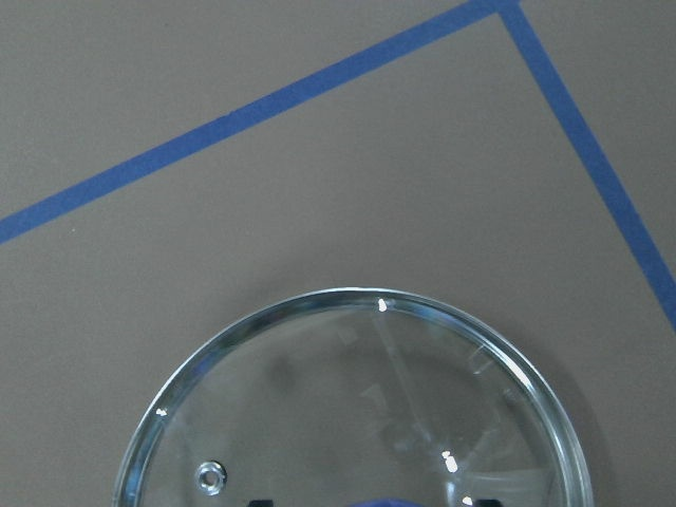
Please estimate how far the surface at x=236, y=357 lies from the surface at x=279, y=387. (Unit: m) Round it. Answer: In the real scene, the surface at x=236, y=357 and the surface at x=279, y=387 are separated by 0.02 m, point to point.
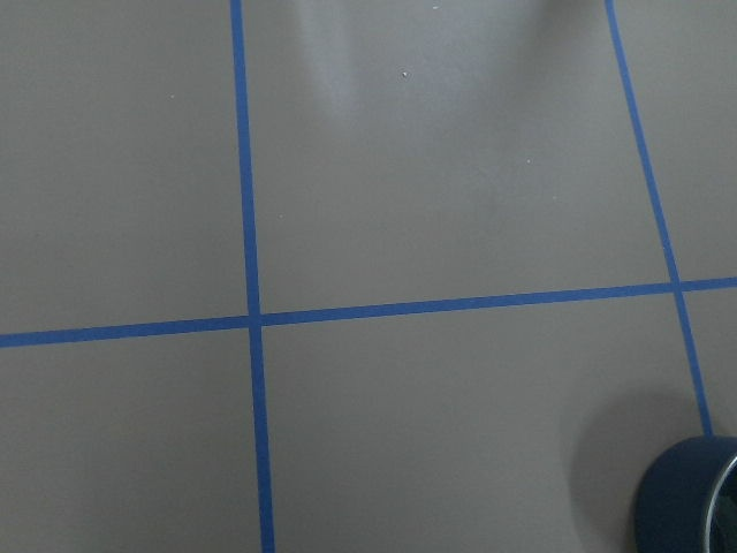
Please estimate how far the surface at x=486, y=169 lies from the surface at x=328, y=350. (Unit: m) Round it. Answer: In the real scene, the surface at x=486, y=169 and the surface at x=328, y=350 are separated by 0.23 m, point to point.
